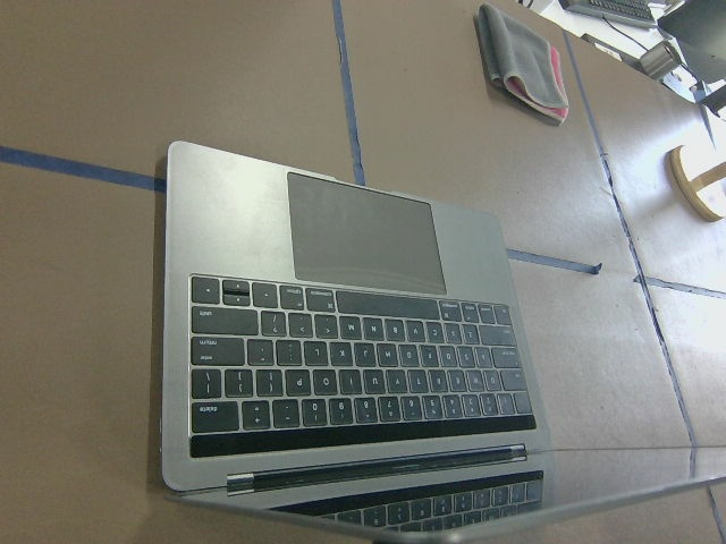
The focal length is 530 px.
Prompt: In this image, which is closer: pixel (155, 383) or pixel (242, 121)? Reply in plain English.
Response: Pixel (155, 383) is nearer.

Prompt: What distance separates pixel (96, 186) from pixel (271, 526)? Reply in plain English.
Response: Best guess: 22.4 centimeters.

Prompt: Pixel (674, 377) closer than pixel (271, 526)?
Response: no

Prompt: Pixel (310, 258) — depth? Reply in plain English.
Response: Approximately 37.3 centimeters.

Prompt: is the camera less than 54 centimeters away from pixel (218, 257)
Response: yes

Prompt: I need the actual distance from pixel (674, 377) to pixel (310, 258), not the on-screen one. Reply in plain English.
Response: Roughly 46.8 centimeters.

